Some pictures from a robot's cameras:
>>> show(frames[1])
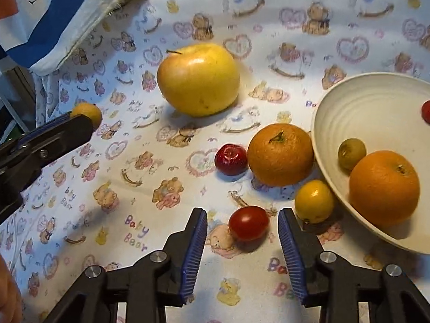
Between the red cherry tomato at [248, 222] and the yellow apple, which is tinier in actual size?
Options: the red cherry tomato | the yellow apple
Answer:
the red cherry tomato
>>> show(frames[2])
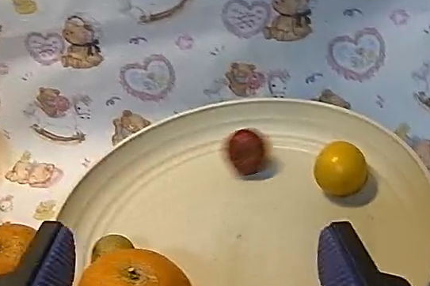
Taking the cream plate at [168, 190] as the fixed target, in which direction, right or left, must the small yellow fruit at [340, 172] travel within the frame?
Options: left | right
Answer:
left
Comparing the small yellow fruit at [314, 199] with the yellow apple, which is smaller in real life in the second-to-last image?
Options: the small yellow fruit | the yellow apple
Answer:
the small yellow fruit
